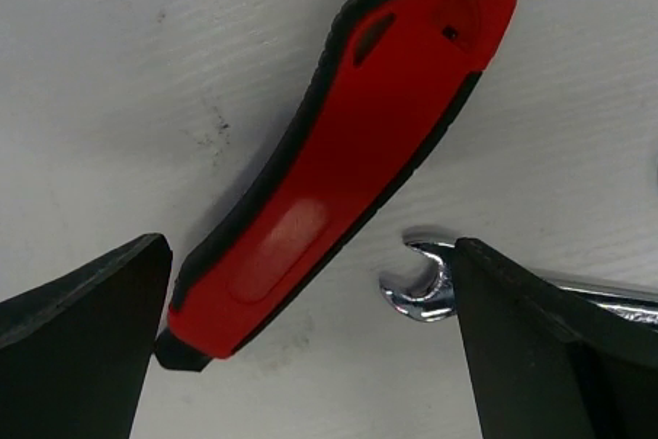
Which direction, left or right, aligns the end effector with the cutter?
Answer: right
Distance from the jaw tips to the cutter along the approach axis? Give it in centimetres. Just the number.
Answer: 1.7
